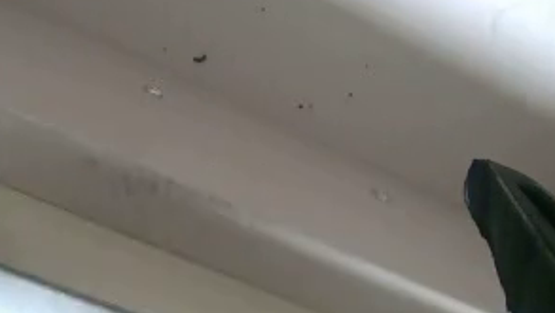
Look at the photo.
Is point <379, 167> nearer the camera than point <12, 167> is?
no
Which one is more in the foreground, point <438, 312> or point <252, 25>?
point <438, 312>
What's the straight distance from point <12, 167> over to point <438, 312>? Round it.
12 centimeters
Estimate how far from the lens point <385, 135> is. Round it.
29 centimeters
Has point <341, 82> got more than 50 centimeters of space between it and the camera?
no
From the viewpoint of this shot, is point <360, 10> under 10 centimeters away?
no
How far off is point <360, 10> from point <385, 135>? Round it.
6 centimeters
